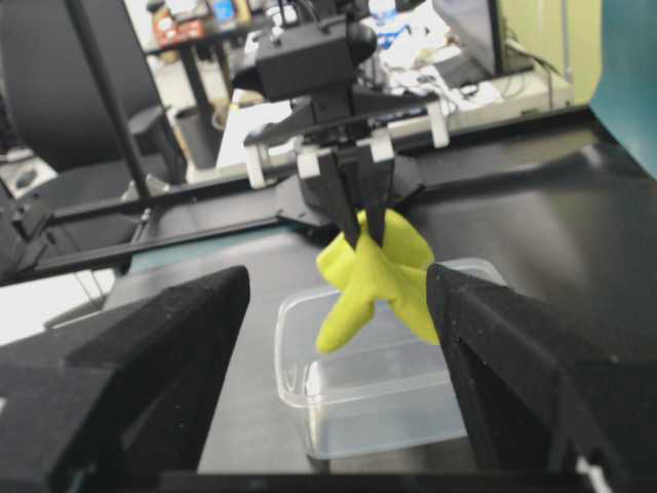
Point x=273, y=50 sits 0.442 m from the camera.
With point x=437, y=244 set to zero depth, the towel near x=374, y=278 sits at -0.264 m.
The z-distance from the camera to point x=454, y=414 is 0.496 m.
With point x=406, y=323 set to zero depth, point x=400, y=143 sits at 0.501 m.
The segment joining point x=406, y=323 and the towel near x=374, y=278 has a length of 0.038 m.
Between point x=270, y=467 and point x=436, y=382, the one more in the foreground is point x=436, y=382.
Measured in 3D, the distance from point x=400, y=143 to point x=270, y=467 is 0.558 m.
